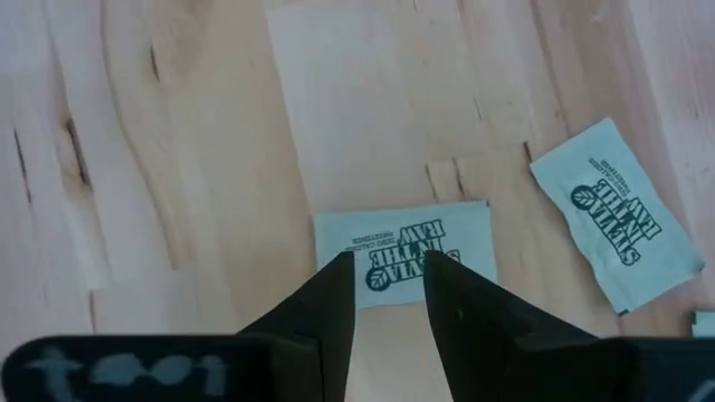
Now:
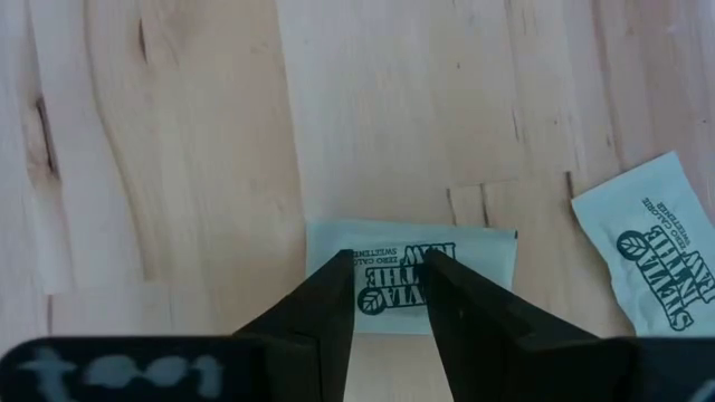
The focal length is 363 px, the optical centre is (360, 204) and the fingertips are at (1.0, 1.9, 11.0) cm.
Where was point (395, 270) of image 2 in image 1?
[394, 249]
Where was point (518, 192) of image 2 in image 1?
[486, 162]
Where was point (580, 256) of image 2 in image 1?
[542, 212]
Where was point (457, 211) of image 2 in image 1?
[436, 184]
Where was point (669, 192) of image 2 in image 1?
[609, 151]
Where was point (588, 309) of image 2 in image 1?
[554, 258]
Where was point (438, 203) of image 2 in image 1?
[420, 180]
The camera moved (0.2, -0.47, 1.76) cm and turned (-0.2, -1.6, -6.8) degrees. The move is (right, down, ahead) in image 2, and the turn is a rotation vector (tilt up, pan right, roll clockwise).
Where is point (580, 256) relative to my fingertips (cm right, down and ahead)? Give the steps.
Match in image 1: (542, 212)
Lens distortion: small
Corrected for the turn = (542, 212) rotated by (0.2, 1.6, 6.8) degrees = (553, 233)
Disparity in x = 553 - 580 = -27 px
Pixels from centre = 553 - 360 = 193 px
Depth = (focal length · move right - pixels from centre · move ahead) / disparity = (363 · 0.2 - 193 · 1.76) / (-27) = (72.6 - 339.68) / (-27) = -267.08 / (-27) = 9.9 cm
Right of the camera = (x - centre x) · depth / focal length = (580 - 360) · 9.9 / 363 = 6.0 cm
Down from the camera = (y - centre y) · depth / focal length = (256 - 204) · 9.9 / 363 = 1.4 cm
From the fingertips = (right, down, depth) - fingertips = (6.0, 1.4, 9.9) - (1.0, 1.9, 11.0) = (5.0, -0.5, -1.1) cm
Would closing now pinch that exact spot? no
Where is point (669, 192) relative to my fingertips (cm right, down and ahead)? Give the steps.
Match in image 1: (609, 151)
Lens distortion: small
Corrected for the turn = (609, 151) rotated by (0.2, 1.6, 6.8) degrees = (629, 180)
Disparity in x = 629 - 669 = -40 px
Pixels from centre = 629 - 360 = 269 px
Depth = (focal length · move right - pixels from centre · move ahead) / disparity = (363 · 0.2 - 269 · 1.76) / (-40) = (72.6 - 473.44) / (-40) = -400.84 / (-40) = 10.0 cm
Right of the camera = (x - centre x) · depth / focal length = (669 - 360) · 10.0 / 363 = 8.5 cm
Down from the camera = (y - centre y) · depth / focal length = (192 - 204) · 10.0 / 363 = -0.3 cm
From the fingertips = (right, down, depth) - fingertips = (8.5, -0.3, 10.0) - (1.0, 1.9, 11.0) = (7.5, -2.2, -1.0) cm
Would closing now pinch that exact spot? no
